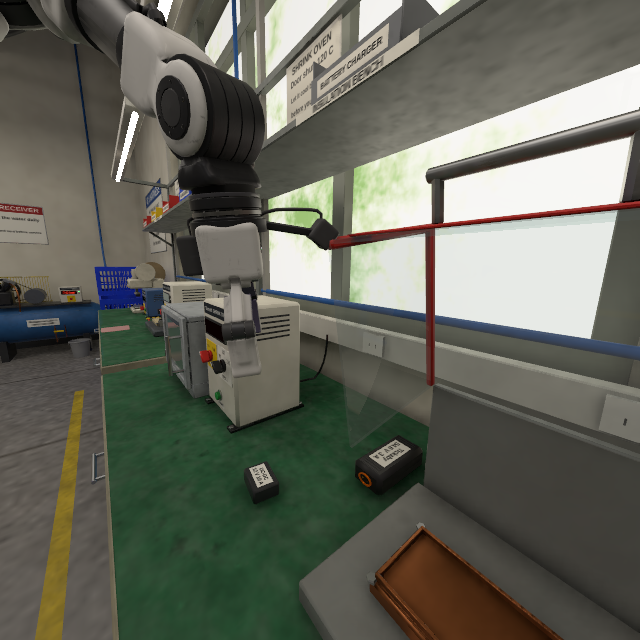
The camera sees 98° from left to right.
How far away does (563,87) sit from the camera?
46.1cm

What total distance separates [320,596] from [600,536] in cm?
34.1

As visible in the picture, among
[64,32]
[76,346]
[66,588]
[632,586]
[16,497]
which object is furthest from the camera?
[76,346]

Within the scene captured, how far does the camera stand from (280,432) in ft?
2.343

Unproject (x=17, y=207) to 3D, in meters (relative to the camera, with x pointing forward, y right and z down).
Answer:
(3.762, -4.137, -1.539)

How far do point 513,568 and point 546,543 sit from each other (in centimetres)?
5.5

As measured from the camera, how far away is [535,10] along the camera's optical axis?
12.76 inches

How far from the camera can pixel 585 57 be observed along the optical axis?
0.395 metres

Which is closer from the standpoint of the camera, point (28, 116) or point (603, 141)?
point (603, 141)

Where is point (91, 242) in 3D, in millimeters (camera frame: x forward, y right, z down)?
(4301, -3574, -1212)

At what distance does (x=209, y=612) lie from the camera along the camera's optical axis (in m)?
0.343

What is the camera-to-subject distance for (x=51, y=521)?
1.345 metres

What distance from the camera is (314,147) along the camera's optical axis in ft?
2.325

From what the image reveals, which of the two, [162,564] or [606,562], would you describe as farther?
[162,564]

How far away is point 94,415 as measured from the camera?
2283 millimetres

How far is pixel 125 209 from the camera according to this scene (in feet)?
14.755

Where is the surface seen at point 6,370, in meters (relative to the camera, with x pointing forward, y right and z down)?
(3.195, -3.642, 0.587)

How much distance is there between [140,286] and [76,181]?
10.541 feet

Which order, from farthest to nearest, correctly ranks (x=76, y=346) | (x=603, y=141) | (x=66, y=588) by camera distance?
(x=76, y=346)
(x=66, y=588)
(x=603, y=141)

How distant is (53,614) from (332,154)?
182.5cm

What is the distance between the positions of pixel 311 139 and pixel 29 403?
3358 mm

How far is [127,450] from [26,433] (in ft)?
7.476
